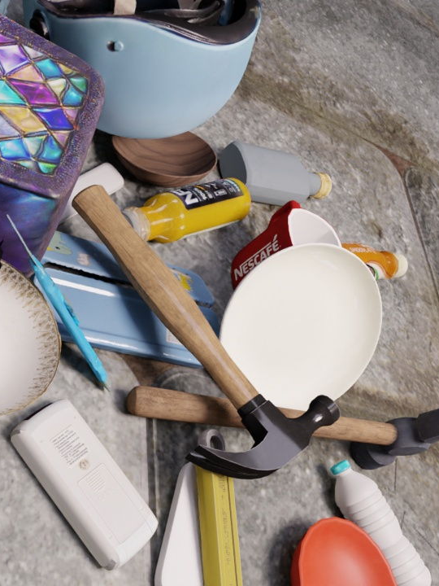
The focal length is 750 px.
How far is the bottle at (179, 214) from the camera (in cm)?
80.6
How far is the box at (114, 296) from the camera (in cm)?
71.6
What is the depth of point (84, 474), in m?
0.588
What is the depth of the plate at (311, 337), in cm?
75.6
